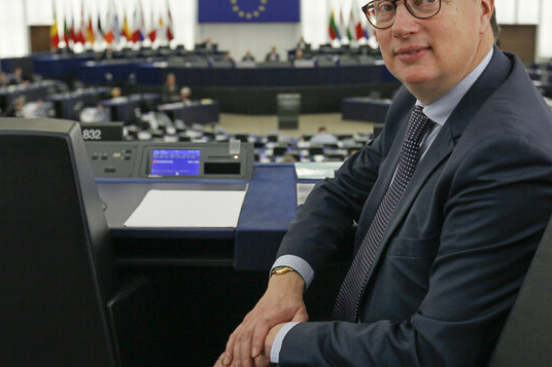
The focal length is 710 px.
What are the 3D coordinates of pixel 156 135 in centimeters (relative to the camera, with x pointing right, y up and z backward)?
(-161, 65, -958)

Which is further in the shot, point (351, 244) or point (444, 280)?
point (351, 244)

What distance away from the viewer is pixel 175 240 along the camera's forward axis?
6.64 feet

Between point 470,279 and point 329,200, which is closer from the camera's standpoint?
point 470,279

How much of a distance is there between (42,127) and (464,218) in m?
0.79

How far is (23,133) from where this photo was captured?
52.6 inches

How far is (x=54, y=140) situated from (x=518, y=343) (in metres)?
0.89

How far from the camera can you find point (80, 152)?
1401 mm

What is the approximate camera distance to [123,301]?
5.30ft

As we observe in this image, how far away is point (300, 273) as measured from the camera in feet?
5.50

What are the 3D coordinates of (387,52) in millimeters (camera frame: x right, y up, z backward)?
(231, 271, -1455)

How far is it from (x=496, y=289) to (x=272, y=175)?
1421mm

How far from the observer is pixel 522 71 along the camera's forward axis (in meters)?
1.42

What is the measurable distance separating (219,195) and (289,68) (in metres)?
13.3

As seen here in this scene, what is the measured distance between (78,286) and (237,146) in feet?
3.64

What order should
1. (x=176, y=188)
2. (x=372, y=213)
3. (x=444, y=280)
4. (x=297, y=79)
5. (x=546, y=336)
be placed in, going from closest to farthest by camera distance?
(x=546, y=336) → (x=444, y=280) → (x=372, y=213) → (x=176, y=188) → (x=297, y=79)

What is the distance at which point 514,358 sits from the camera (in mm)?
1064

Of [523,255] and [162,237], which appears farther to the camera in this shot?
[162,237]

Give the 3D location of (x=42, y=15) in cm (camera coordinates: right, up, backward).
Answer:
(-735, 530, -2250)

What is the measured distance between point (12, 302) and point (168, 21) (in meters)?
21.7

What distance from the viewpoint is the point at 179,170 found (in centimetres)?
248

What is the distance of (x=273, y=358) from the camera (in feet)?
4.46

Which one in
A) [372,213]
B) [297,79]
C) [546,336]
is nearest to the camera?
[546,336]
